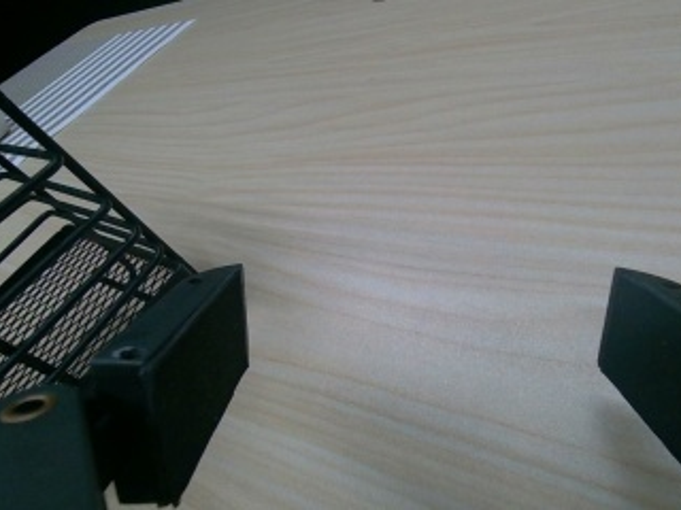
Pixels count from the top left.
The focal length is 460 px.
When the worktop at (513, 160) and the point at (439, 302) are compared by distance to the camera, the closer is the point at (439, 302).
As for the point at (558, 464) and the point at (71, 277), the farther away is the point at (71, 277).
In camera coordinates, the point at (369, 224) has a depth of 6.9 inches.
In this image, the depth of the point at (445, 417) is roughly 4.6 inches.
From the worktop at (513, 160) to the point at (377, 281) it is 2.7 inches.
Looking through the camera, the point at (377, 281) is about 6.1 inches away.
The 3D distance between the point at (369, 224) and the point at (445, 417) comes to 3.2 inches.
